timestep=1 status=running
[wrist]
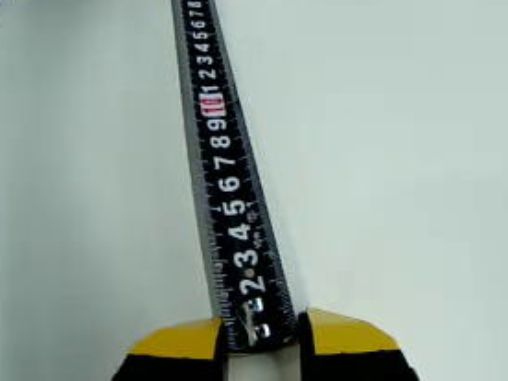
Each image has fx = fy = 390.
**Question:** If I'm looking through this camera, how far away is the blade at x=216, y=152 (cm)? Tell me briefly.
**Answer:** It's about 15.5 cm away.

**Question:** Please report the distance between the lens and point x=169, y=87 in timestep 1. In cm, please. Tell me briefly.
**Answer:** About 18.7 cm from the camera.

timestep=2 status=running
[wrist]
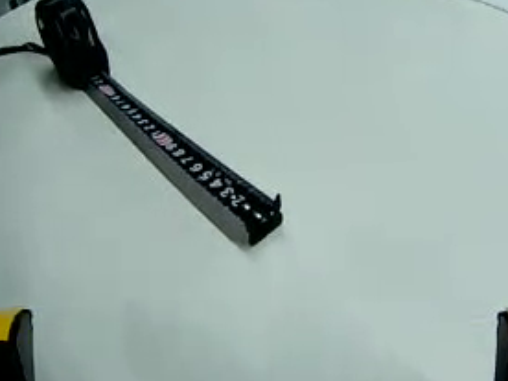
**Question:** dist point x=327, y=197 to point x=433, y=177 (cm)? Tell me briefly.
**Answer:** Somewhere around 7.2 cm.

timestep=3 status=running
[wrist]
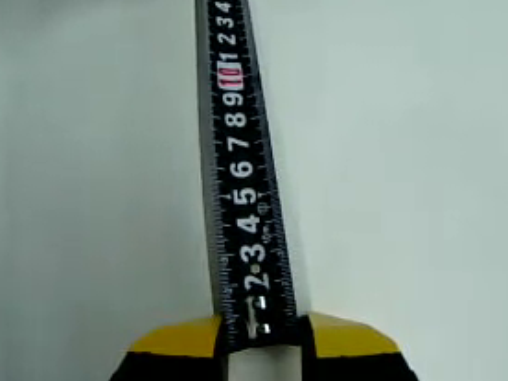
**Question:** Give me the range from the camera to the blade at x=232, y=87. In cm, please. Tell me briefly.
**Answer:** 14.2 cm, roughly.

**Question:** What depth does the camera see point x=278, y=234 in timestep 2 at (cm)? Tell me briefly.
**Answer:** 21.8 cm or so.

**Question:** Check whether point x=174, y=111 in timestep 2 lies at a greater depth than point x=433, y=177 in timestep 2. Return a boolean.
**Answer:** true

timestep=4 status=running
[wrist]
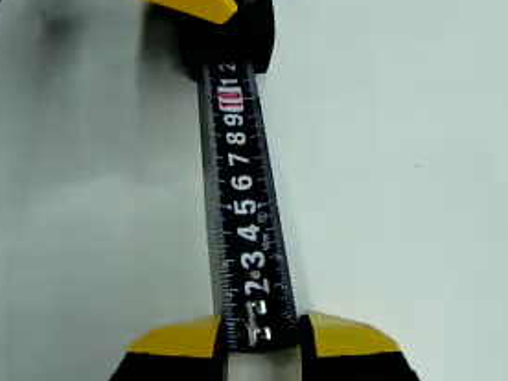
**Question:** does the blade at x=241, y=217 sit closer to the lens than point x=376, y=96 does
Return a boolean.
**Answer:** true

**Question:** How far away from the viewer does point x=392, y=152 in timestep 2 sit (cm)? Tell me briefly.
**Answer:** Estimated at 24.9 cm.

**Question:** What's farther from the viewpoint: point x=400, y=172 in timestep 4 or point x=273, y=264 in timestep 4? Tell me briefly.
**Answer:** Point x=400, y=172 in timestep 4 is more distant.

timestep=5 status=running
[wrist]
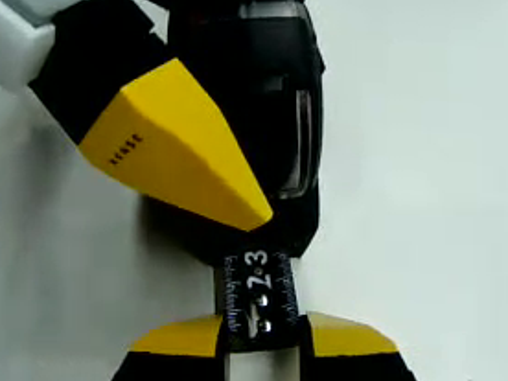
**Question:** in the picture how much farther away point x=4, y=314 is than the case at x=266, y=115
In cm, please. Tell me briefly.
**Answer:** Close to 3.0 cm.

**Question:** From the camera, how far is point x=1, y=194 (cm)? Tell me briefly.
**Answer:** 16.3 cm, roughly.

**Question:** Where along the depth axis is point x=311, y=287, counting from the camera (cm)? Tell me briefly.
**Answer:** About 13.9 cm from the camera.

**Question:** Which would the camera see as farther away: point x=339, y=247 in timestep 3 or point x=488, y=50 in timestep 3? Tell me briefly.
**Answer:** point x=488, y=50 in timestep 3

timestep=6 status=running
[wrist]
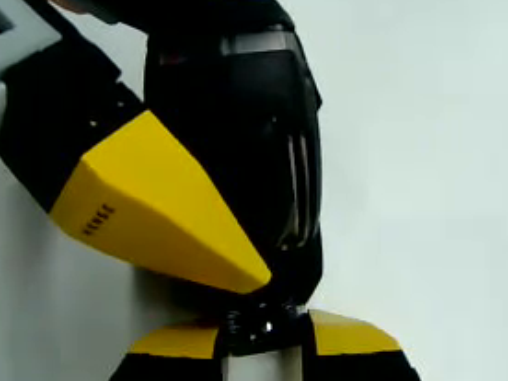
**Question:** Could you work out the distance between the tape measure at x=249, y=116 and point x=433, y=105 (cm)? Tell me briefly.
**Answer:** The distance is about 13.9 cm.

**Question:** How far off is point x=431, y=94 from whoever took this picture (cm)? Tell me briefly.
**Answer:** Roughly 19.0 cm.

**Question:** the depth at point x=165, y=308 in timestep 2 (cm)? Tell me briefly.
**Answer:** I'd say 19.5 cm.

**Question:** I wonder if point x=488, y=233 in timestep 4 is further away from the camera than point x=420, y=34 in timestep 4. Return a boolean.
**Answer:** false

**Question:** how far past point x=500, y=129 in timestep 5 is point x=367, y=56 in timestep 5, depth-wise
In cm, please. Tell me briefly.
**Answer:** 3.4 cm, approximately.

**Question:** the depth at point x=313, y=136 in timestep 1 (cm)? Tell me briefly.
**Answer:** Roughly 16.8 cm.

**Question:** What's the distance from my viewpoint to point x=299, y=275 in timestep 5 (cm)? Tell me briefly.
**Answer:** Around 14.2 cm.

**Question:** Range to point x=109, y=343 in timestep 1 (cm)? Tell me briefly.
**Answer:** 13.5 cm, roughly.

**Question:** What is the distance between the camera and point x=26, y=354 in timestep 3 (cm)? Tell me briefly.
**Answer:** I'd say 12.9 cm.

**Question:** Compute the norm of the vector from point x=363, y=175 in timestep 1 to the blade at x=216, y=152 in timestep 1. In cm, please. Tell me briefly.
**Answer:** approx 6.1 cm

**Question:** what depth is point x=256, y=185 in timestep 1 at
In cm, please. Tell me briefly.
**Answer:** 14.7 cm or so.

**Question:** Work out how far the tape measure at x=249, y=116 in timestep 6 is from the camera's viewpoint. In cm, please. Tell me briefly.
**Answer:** The camera is 8.7 cm from the tape measure at x=249, y=116 in timestep 6.

